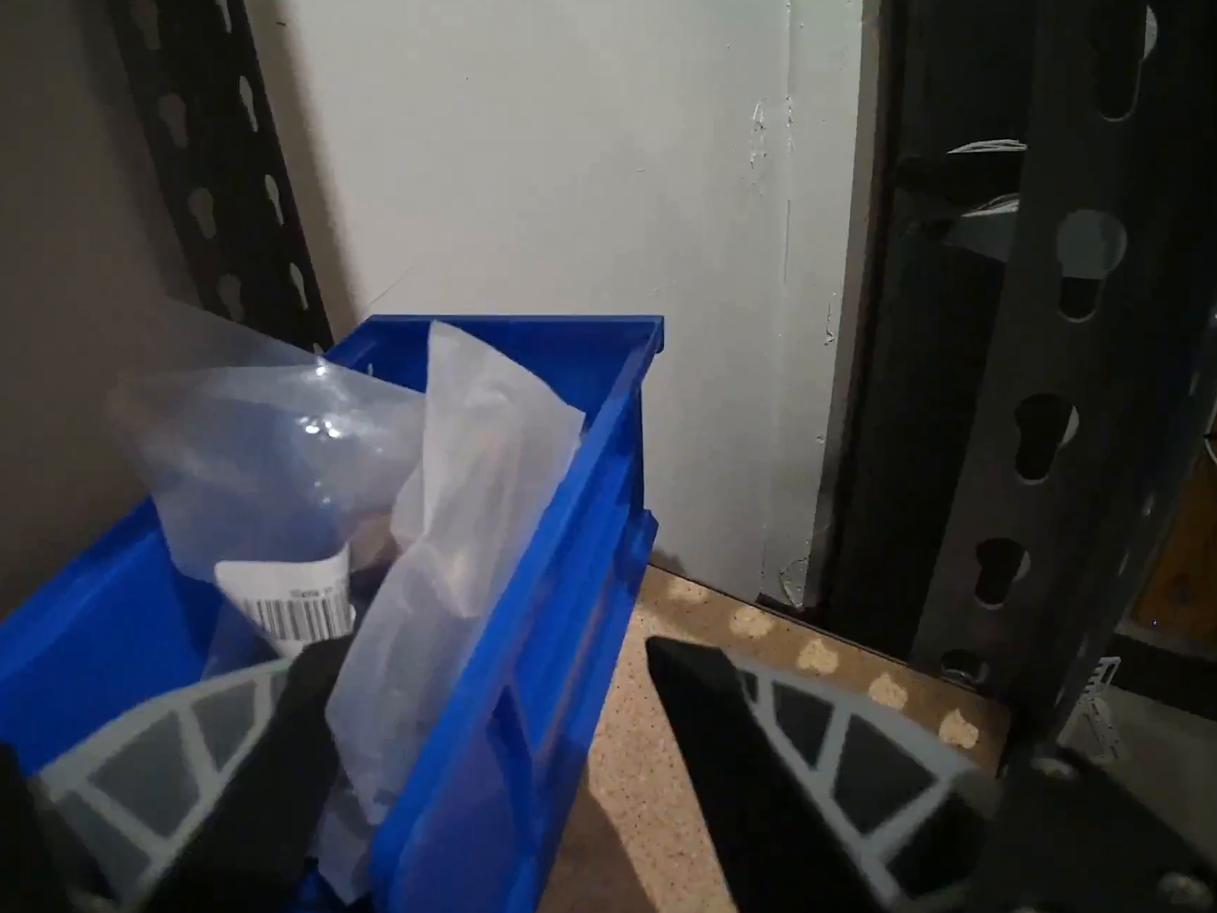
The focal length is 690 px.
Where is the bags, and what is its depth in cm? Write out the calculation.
Pixel: (449, 513)
Opposite edges: (369, 892), (512, 360)
Span in pixels = √((512 - 369)² + (892 - 360)²) = 551 px
Physical span ≈ 9.4 cm
Depth = focal length × physical span / span in pixels = 690 × 9.4 / 551 = 11.8 cm
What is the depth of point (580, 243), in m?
0.507
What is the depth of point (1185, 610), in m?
0.835
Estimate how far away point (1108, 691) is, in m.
0.969
